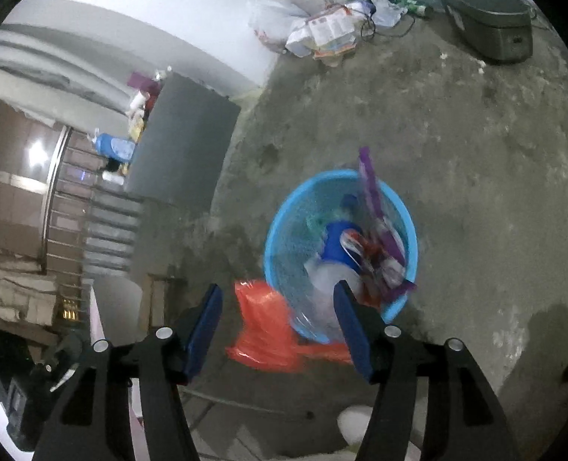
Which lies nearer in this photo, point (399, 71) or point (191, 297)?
point (399, 71)

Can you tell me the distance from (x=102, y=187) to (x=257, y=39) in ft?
6.319

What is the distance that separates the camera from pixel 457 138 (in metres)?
0.377

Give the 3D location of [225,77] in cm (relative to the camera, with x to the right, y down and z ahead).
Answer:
(-26.5, -71.3, 87.9)

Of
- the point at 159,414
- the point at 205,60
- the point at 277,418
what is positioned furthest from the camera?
the point at 205,60

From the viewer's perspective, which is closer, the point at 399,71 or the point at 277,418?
the point at 399,71

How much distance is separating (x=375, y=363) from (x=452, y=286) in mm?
419

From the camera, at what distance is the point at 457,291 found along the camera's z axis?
34.3 cm

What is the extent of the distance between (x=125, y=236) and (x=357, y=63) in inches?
96.55

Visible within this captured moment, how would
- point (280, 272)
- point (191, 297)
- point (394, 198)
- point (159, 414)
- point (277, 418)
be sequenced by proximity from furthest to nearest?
point (191, 297)
point (277, 418)
point (280, 272)
point (394, 198)
point (159, 414)

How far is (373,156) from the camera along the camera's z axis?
0.523 m

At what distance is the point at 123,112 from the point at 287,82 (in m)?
0.841

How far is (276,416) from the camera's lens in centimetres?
55.9

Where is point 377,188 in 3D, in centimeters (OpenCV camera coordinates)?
(9.6, -4.3, 22.3)

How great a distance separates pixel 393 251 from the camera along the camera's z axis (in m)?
0.213

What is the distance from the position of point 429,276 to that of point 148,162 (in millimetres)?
958

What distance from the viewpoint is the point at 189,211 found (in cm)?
117.9

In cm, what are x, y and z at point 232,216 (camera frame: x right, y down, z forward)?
(-19.9, -5.4, 87.7)

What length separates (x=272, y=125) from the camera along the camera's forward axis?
82.3 cm

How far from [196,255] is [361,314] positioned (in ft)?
3.427

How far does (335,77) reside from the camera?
652 mm

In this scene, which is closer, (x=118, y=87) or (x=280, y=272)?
(x=280, y=272)

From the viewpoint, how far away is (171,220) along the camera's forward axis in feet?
4.437
